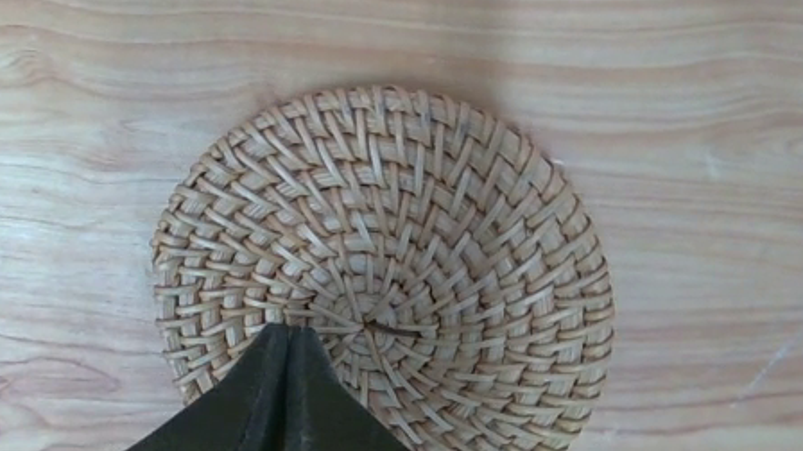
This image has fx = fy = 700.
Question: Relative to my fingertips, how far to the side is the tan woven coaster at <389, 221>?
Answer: Around 0.8 in right.

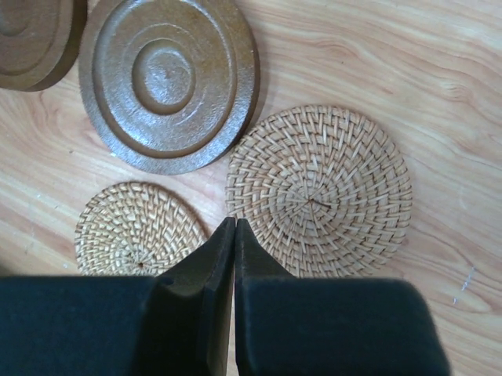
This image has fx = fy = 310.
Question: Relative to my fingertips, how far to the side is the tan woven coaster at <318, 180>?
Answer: Around 1.7 in right.

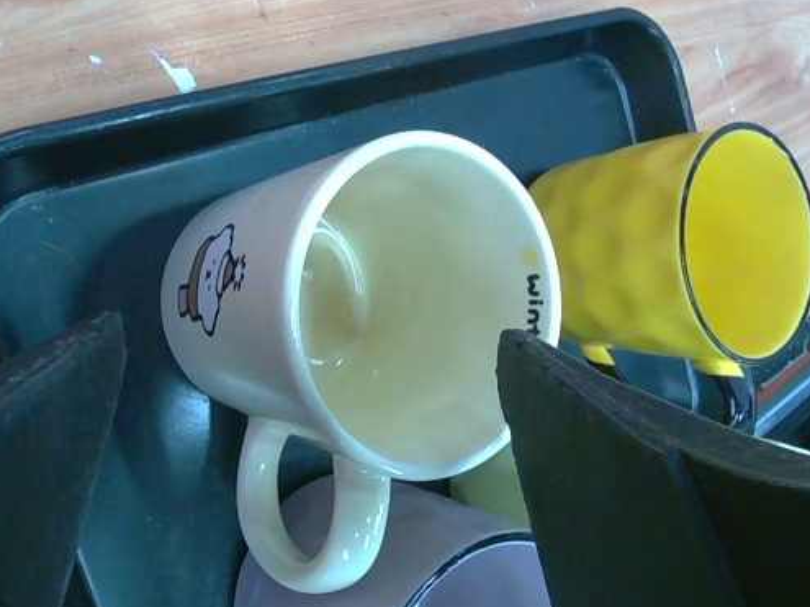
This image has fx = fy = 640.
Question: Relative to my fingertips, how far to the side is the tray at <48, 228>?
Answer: Around 3.2 in left.

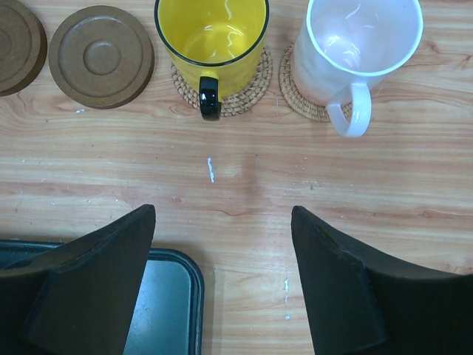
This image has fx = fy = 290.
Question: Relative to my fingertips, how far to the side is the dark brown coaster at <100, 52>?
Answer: Around 5.4 in left.

